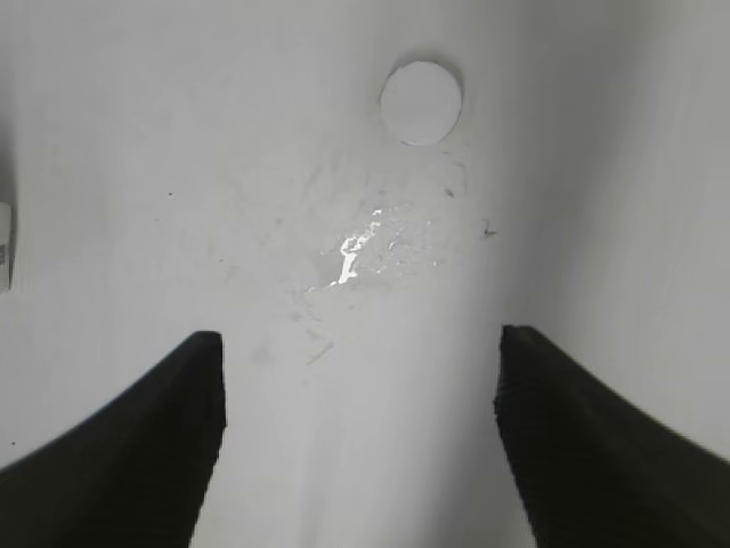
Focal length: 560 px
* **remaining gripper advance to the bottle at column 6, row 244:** 8 inches
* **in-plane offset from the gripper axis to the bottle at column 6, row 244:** Left 8 inches, down 2 inches
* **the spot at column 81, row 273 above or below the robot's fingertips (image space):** Above
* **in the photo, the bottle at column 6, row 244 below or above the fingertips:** Above
